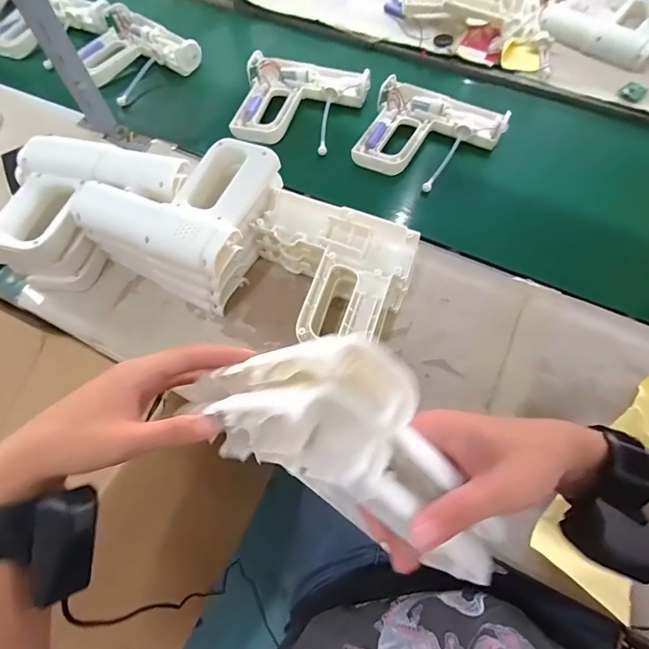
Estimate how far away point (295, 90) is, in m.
0.648
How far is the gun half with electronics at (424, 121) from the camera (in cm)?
62.4
